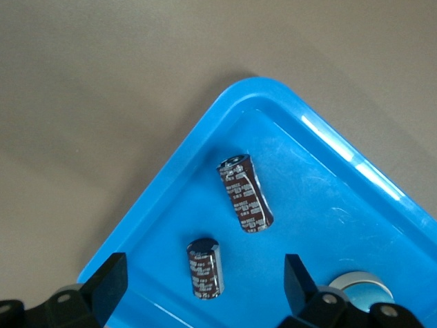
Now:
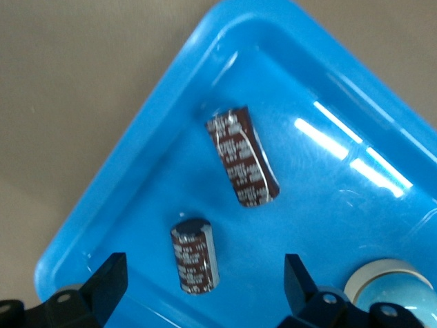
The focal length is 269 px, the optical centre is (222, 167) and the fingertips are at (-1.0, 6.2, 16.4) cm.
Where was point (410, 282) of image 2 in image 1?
[374, 291]
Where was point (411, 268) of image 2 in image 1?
[376, 280]
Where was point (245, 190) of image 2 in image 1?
[247, 220]
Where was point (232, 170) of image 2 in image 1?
[238, 204]
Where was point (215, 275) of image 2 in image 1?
[221, 284]
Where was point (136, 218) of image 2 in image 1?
[158, 238]
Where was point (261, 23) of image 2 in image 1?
[262, 98]
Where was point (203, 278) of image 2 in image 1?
[212, 287]
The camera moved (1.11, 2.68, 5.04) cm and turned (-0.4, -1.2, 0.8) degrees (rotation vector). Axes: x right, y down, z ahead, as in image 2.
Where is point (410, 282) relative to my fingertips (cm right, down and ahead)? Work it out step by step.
Match in image 1: (374, 291)
Lens distortion: small
Without the rotation = (374, 291) rotated by (0.4, 1.2, -0.8) degrees = (383, 288)
Disparity in x = 383 − 410 = -27 px
Pixels from centre = 383 − 222 = 161 px
Depth = (focal length × move right − pixels from centre × move ahead) ÷ disparity = (269 × 1.11 − 161 × 5.04) ÷ (-27) = (298.59 − 811.44) ÷ (-27) = -512.85 ÷ (-27) = 19.0 cm
Right of the camera ≈ 13.5 cm
Down from the camera ≈ 8.3 cm
Offset = (right, down, depth) − fingertips = (13.5, 8.3, 19.0) − (-1.0, 6.2, 16.4) = (14.5, 2.1, 2.6) cm
Between the fingers? no
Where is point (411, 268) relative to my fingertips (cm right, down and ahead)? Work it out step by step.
Match in image 1: (376, 280)
Lens distortion: small
Without the rotation = (376, 280) rotated by (0.4, 1.2, -0.8) degrees = (385, 277)
Disparity in x = 385 − 411 = -26 px
Pixels from centre = 385 − 222 = 163 px
Depth = (focal length × move right − pixels from centre × move ahead) ÷ disparity = (269 × 1.11 − 163 × 5.04) ÷ (-26) = (298.59 − 821.52) ÷ (-26) = -522.93 ÷ (-26) = 20.1 cm
Right of the camera ≈ 14.3 cm
Down from the camera ≈ 7.7 cm
Offset = (right, down, depth) − fingertips = (14.3, 7.7, 20.1) − (-1.0, 6.2, 16.4) = (15.3, 1.5, 3.7) cm
Between the fingers? no
